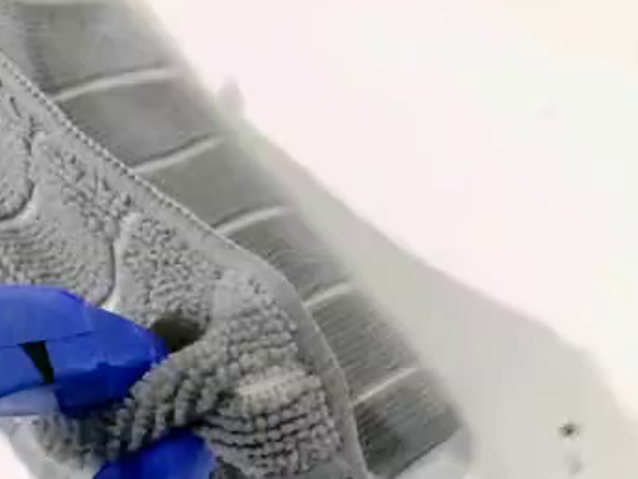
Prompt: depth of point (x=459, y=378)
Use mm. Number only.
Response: 200

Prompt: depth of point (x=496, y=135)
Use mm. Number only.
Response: 185

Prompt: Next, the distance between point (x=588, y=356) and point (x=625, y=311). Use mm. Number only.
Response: 13

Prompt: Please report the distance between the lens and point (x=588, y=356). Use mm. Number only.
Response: 188

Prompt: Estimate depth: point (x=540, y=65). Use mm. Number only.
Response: 179

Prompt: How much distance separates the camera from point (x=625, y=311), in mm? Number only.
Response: 183

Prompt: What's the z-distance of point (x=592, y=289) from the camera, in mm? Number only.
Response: 184

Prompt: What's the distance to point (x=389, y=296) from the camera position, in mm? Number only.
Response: 202

